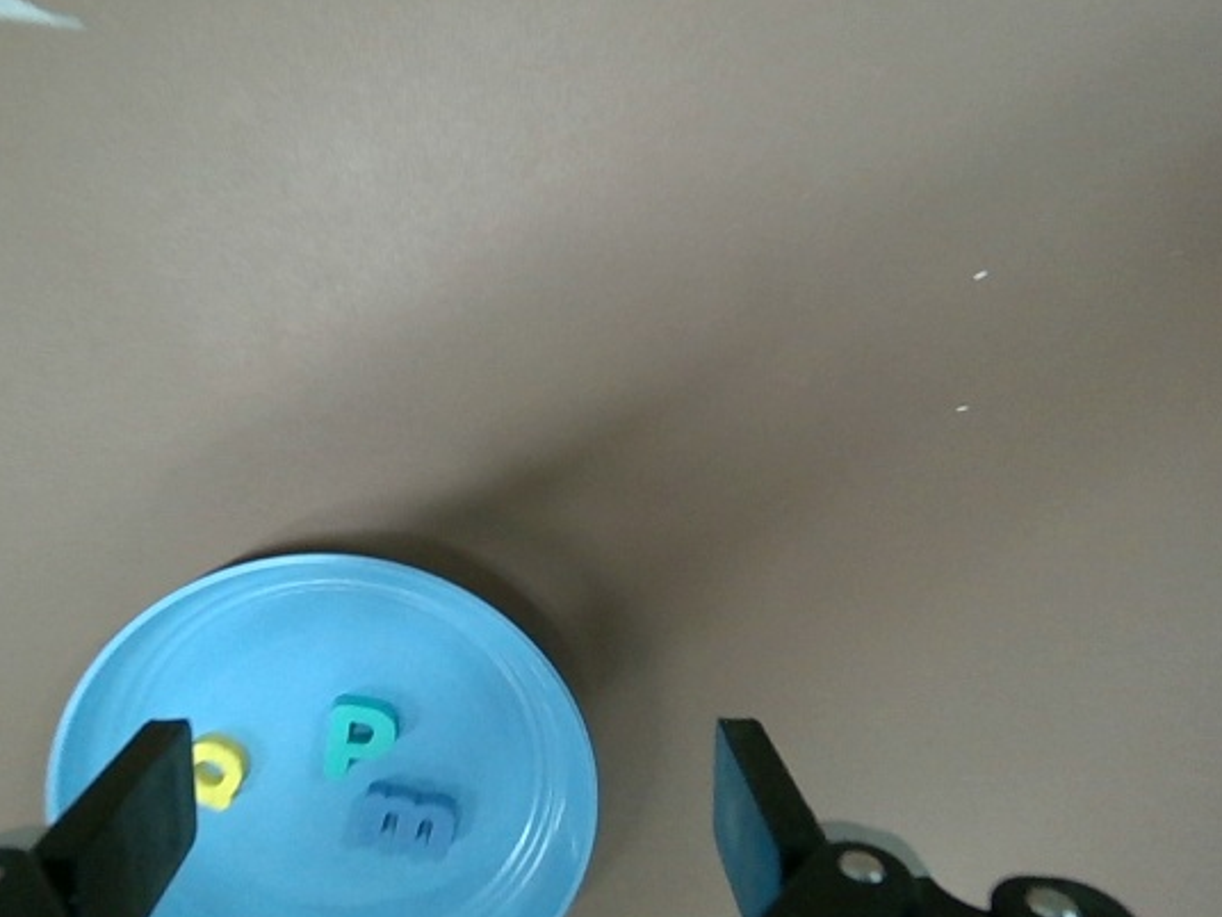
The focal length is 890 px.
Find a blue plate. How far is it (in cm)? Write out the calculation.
Location: (406, 747)
Opposite edges: (53, 748), (589, 748)
Size in pixels = 589 − 53 = 536 px
Actual size ≈ 19.0 cm
Distance from the camera = focal length × actual size / size in pixels = 890 × 19.0 / 536 = 31.5 cm
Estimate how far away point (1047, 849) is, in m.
0.37
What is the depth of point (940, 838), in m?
0.37
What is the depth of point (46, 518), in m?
0.32
